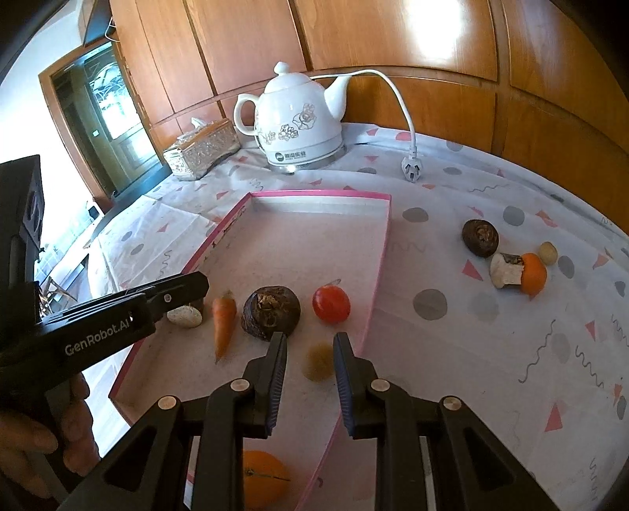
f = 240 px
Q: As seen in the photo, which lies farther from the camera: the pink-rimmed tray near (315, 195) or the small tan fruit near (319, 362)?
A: That would be the pink-rimmed tray.
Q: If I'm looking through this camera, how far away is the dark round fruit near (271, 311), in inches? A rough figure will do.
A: Roughly 7in.
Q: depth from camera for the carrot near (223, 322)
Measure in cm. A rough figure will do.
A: About 20cm from the camera.
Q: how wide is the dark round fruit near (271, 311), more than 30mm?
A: yes
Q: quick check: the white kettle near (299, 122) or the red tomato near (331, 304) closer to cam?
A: The red tomato.
